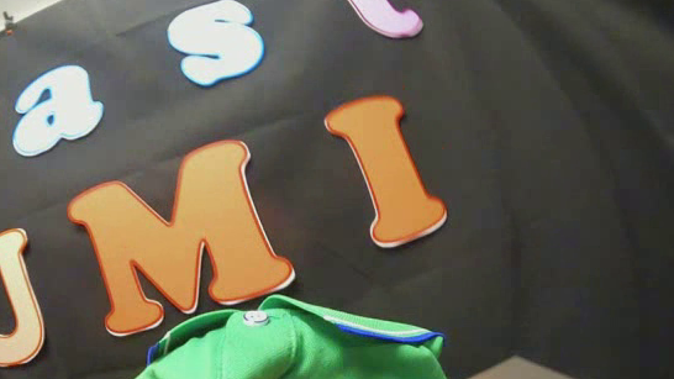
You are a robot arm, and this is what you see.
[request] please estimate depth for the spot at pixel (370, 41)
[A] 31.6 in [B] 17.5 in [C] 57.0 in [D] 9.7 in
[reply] [A]
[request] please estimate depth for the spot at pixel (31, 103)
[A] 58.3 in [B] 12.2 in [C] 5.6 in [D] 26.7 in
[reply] [D]
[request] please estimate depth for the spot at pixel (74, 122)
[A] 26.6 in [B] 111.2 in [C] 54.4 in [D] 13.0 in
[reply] [A]
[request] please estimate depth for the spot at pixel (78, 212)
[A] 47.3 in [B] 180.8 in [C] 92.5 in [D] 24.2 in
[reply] [D]
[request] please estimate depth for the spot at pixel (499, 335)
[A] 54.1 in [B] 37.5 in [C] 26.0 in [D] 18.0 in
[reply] [C]
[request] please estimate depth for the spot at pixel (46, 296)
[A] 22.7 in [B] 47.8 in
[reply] [A]
